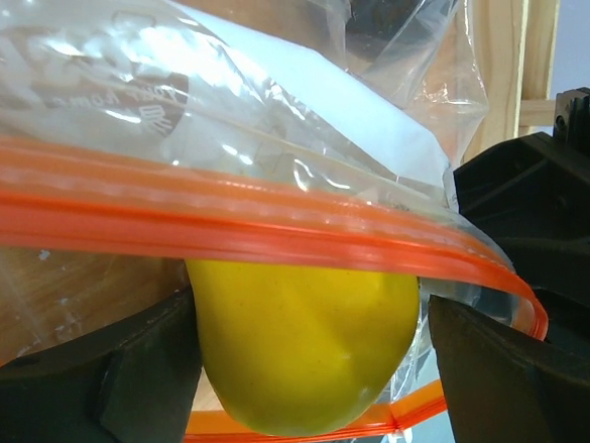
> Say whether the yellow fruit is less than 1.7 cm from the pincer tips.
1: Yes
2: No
2: No
